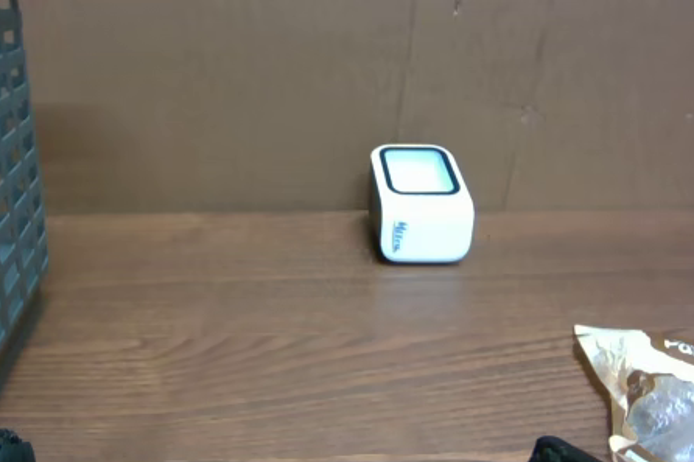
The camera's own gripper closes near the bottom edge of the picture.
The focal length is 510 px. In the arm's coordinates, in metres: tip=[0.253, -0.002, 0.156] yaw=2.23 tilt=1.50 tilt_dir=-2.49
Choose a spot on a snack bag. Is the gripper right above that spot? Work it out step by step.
Snack bag: at (686, 406)
Going straight down, the gripper lands: below the image
Gap right in the image ≈ 0.234 m
Gap up in the image ≈ 0.141 m
Image right, in the arm's axes = (cos(yaw), sin(yaw)) = (cos(2.23), sin(2.23)) = (-0.612, 0.790)
Image up, in the arm's axes = (-sin(yaw), cos(yaw)) = (-0.790, -0.612)
Move = gap right × image right + gap up × image up = 0.234 × (-0.612, 0.790) + 0.141 × (-0.790, -0.612) = (-0.255, 0.099) m
Goal = tip + move = (0.253, -0.002) + (-0.255, 0.099) = (-0.002, 0.097) m
Distance to move = √((-0.255)² + 0.099²) = 0.274 m
Lined up (within 0.02 m)? 0.274 ≥ 0.02, so no
